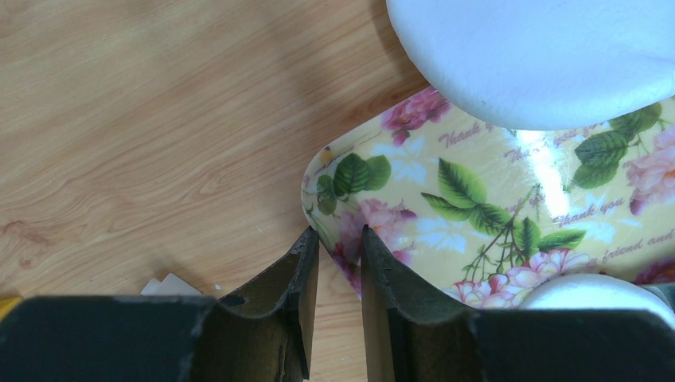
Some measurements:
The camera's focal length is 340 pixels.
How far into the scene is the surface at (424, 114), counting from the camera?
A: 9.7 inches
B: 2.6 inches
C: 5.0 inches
C
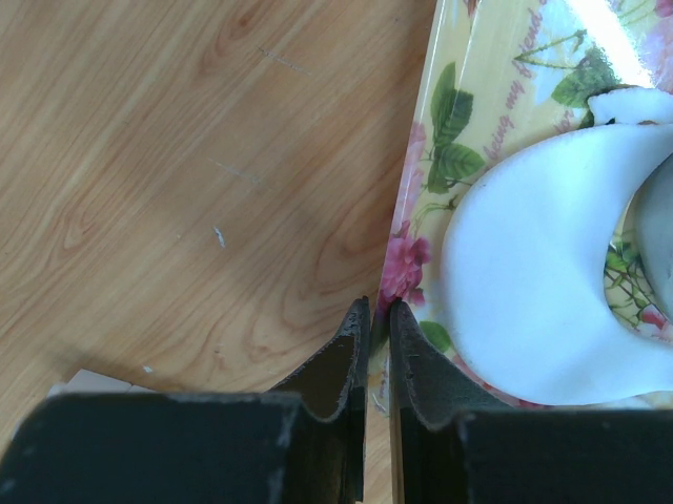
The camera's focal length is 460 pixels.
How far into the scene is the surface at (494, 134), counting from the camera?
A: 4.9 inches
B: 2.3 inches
A
